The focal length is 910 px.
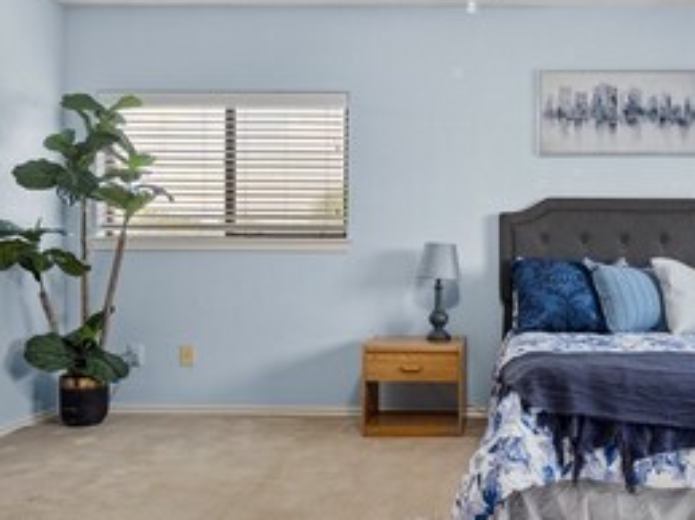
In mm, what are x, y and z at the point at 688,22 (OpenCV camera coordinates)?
(2010, -1407, 5083)

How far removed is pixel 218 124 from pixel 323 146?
64 cm

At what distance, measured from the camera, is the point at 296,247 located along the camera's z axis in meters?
5.52

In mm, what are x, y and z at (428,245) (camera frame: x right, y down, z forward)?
(466, -86, 5131)

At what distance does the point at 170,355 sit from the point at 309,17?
2.16 m

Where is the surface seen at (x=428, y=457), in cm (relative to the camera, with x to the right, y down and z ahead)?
(40, 94, 441)

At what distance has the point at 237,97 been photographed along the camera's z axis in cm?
560

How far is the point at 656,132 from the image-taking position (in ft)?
16.8

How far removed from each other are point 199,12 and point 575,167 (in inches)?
95.5

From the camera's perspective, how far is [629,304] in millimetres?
4475

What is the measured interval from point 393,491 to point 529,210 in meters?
2.06

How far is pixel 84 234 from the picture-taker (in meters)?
5.54

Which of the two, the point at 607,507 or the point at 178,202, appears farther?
the point at 178,202

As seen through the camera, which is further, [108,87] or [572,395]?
[108,87]

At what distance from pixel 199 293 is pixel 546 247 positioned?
206 centimetres

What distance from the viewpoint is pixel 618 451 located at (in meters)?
2.98

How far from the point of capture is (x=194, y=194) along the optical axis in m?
5.70

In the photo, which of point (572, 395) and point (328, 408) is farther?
point (328, 408)

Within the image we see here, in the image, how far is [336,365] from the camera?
5.51 m

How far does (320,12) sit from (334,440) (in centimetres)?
250

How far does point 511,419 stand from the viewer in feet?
10.1
